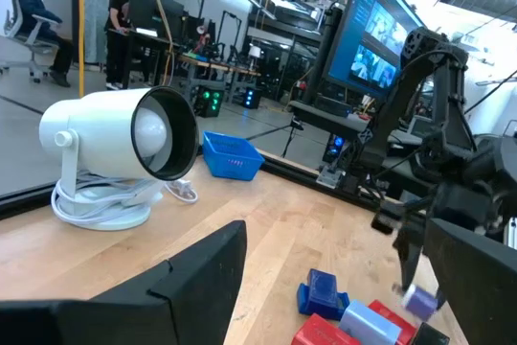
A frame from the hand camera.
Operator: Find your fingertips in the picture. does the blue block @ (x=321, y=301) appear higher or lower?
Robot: Lower.
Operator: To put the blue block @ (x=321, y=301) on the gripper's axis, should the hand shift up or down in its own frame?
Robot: Down.
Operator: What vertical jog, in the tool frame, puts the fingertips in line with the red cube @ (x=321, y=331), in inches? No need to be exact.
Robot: 7in down.
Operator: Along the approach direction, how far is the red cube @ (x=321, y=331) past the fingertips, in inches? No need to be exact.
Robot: Roughly 5in.
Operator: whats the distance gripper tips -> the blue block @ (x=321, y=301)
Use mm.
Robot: Roughly 255mm.
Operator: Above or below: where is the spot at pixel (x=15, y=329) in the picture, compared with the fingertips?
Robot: Below.
